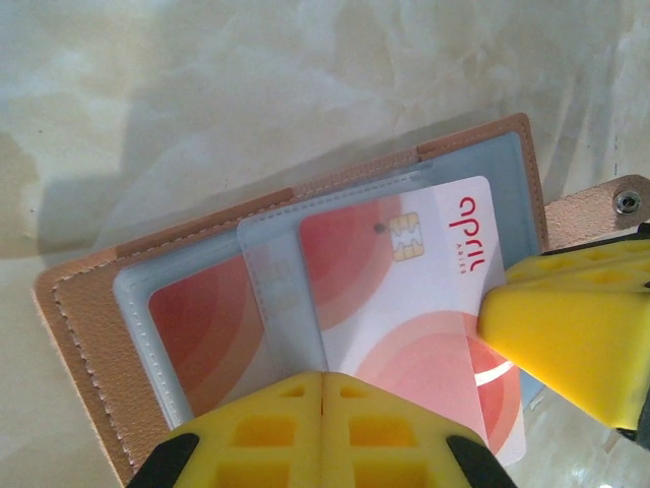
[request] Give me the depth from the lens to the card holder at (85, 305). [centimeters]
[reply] 7.7
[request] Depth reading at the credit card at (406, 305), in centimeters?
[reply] 10.1
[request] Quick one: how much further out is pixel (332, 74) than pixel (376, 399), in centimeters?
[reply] 3.2
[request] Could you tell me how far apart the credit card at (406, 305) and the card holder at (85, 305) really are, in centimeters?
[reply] 7.2
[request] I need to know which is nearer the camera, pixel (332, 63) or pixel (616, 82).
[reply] pixel (332, 63)
